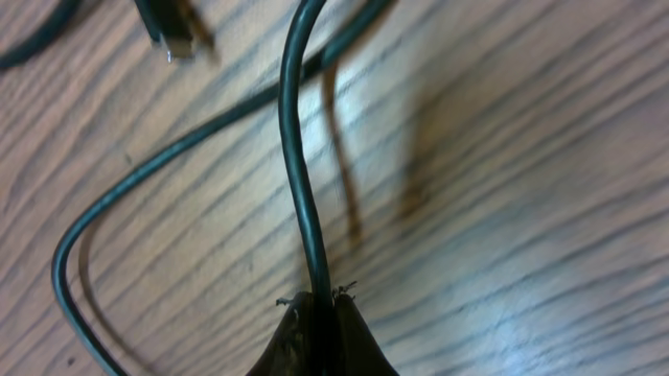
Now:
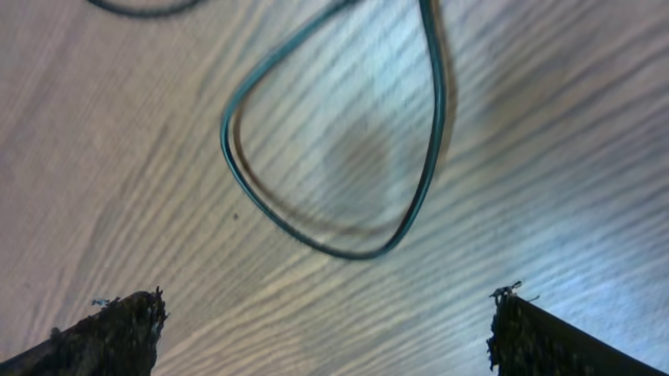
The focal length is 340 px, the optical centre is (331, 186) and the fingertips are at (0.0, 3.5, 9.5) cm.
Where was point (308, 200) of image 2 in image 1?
[173, 352]
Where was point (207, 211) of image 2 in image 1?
[29, 349]
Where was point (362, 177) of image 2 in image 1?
[246, 330]
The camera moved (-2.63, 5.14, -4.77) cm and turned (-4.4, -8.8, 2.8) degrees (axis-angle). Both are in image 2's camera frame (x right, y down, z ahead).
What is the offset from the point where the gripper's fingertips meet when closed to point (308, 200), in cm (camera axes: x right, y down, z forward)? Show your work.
Match in image 1: (173, 352)
Lens distortion: small
With the camera's turn undone = (173, 352) rotated by (4.4, 8.8, -2.8) degrees = (244, 319)
Disparity in y = 319 - 200 = 119 px
Pixels from centre = 319 - 186 = 133 px
Depth = (focal length · move down - pixels from centre · move ahead) / disparity = (340 · 5.14 - 133 · (-4.77)) / 119 = (1747.6 - (-634.41)) / 119 = 2382.01 / 119 = 20.0 cm
Right of the camera = (x - centre x) · depth / focal length = (308 - 331) · 20.0 / 340 = -1.4 cm
Down from the camera = (y - centre y) · depth / focal length = (200 - 186) · 20.0 / 340 = 0.8 cm
Offset = (right, down, depth) - fingertips = (-1.4, 0.8, 20.0) - (0.0, 3.5, 9.5) = (-1.4, -2.7, 10.5) cm
Is that point where the fingertips would close? no
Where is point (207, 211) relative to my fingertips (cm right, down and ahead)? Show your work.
Match in image 1: (29, 349)
Lens distortion: small
With the camera's turn undone = (29, 349) rotated by (4.4, 8.8, -2.8) degrees = (125, 314)
Disparity in y = 314 - 211 = 103 px
Pixels from centre = 314 - 186 = 128 px
Depth = (focal length · move down - pixels from centre · move ahead) / disparity = (340 · 5.14 - 128 · (-4.77)) / 103 = (1747.6 - (-610.56)) / 103 = 2358.16 / 103 = 22.9 cm
Right of the camera = (x - centre x) · depth / focal length = (207 - 331) · 22.9 / 340 = -8.4 cm
Down from the camera = (y - centre y) · depth / focal length = (211 - 186) · 22.9 / 340 = 1.7 cm
Offset = (right, down, depth) - fingertips = (-8.4, 1.7, 22.9) - (0.0, 3.5, 9.5) = (-8.4, -1.8, 13.4) cm
Is that point where the fingertips would close? no
